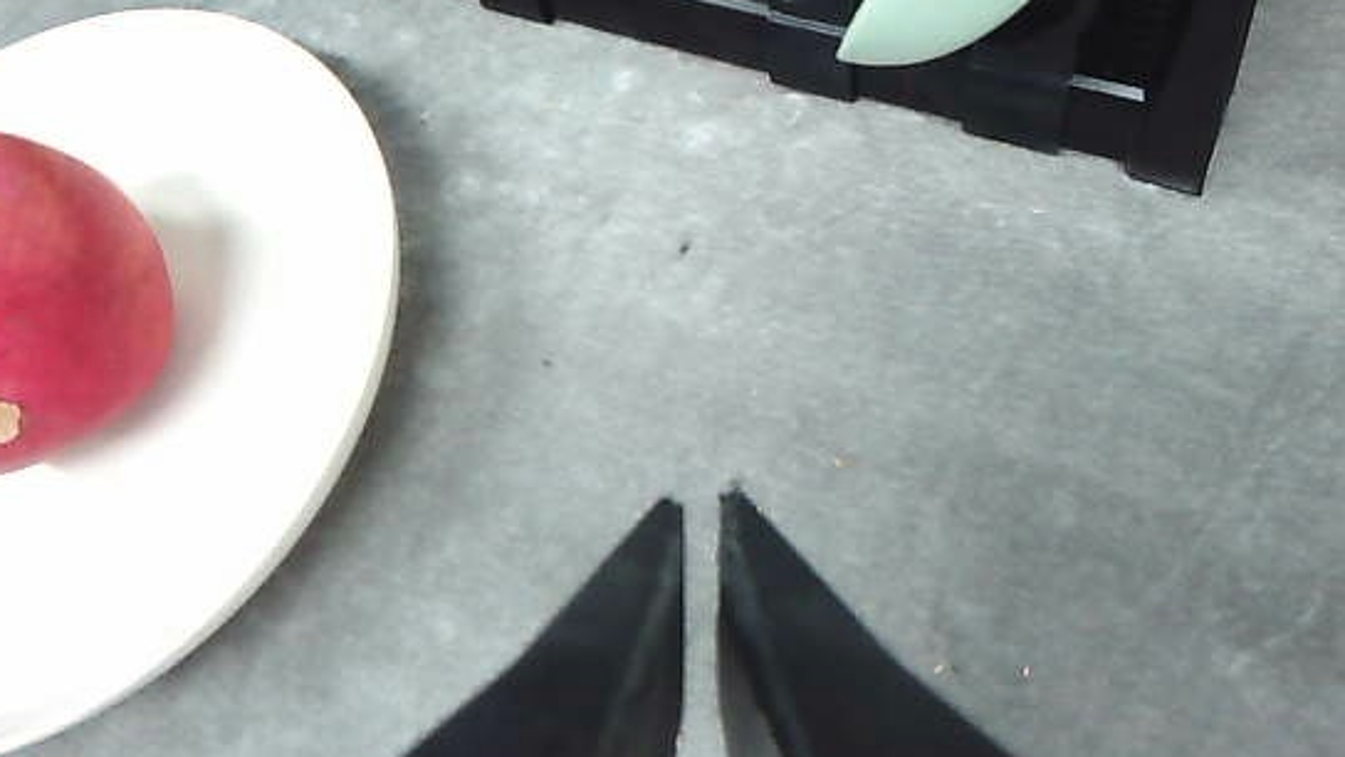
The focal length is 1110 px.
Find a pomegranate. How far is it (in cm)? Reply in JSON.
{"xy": [8, 307], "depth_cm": 23.5}
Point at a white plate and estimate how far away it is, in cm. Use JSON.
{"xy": [255, 419], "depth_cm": 27.8}
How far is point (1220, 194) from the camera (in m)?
0.244
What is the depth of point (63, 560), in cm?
26.9
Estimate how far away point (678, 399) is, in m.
0.253
